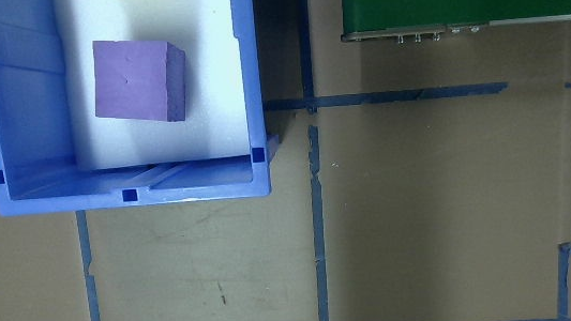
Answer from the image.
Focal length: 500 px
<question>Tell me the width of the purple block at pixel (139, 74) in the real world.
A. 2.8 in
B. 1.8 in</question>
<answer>A</answer>
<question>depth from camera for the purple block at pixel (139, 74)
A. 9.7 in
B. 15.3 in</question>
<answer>B</answer>
